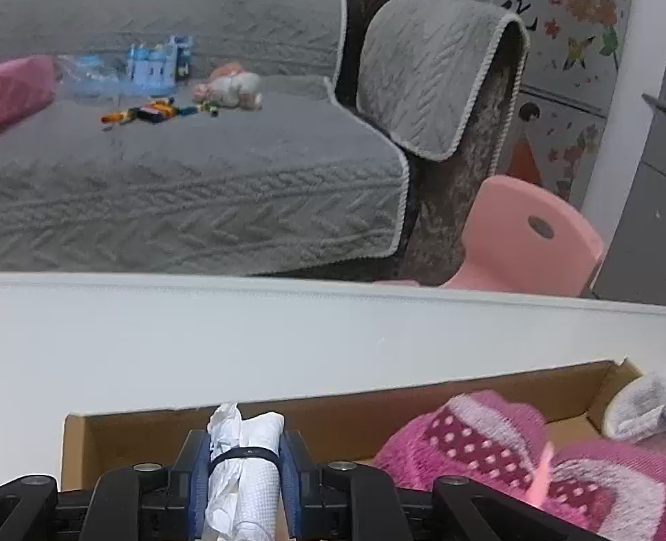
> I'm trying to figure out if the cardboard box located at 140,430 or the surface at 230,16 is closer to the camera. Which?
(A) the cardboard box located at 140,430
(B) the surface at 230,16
A
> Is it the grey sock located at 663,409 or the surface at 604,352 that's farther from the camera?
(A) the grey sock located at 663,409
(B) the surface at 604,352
B
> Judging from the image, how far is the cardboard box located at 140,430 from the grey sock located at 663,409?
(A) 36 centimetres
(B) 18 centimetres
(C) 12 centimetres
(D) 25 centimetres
D
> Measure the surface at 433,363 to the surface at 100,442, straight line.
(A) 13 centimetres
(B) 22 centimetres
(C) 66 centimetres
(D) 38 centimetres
B
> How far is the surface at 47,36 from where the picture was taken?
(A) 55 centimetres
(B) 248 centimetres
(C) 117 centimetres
C
